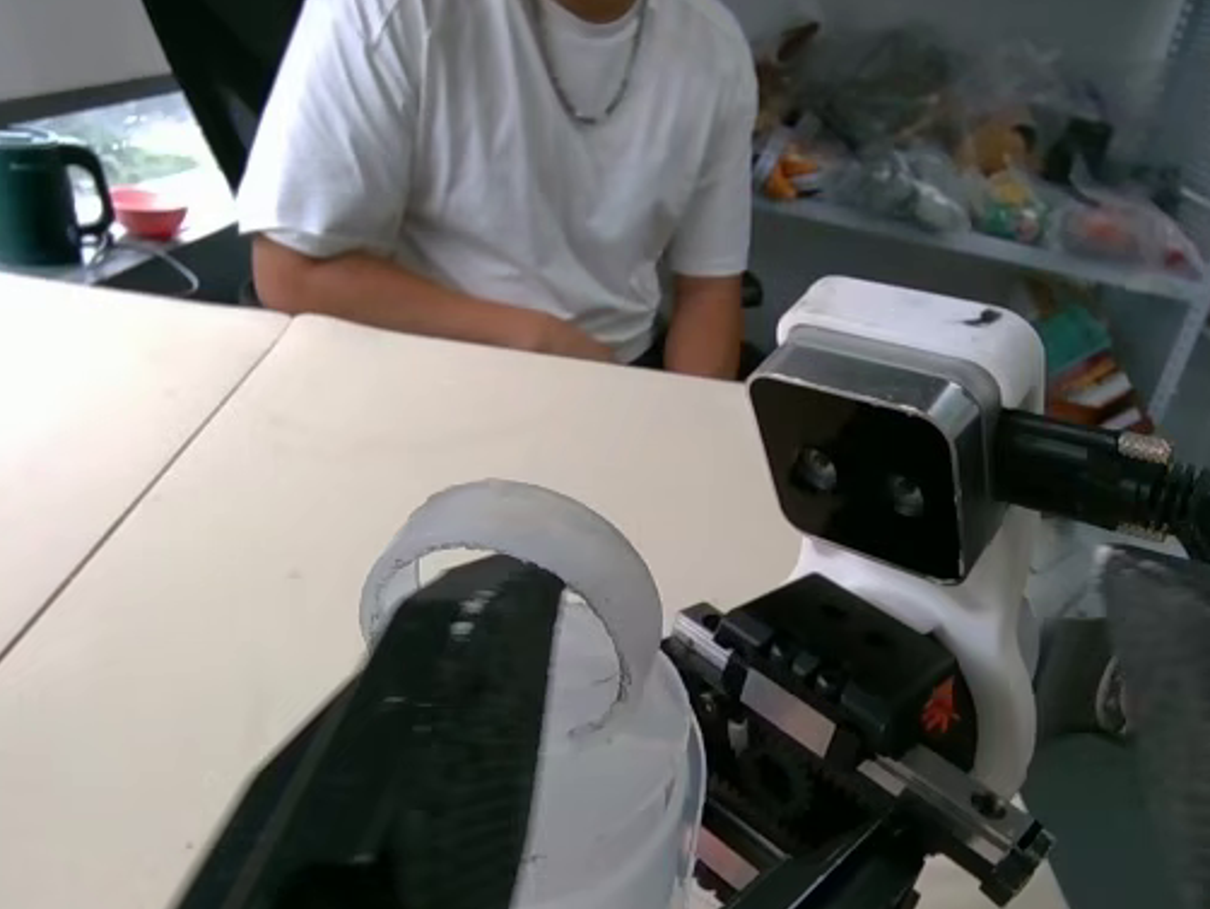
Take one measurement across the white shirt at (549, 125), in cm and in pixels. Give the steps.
Actual size ≈ 47.3 cm
Endpoints: (294, 41), (747, 191)
Apparent size = √((747 - 294)² + (191 - 41)²) = 477 px
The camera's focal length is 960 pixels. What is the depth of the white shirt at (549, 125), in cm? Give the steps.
Distance from the camera = focal length × actual size / apparent size = 960 × 47.3 / 477 = 95.2 cm
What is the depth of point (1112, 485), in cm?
15.9
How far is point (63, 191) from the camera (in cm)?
124.7
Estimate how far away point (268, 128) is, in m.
0.829
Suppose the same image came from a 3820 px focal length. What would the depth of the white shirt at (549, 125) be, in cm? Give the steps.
Distance from the camera = focal length × actual size / apparent size = 3820 × 47.3 / 477 = 378.8 cm
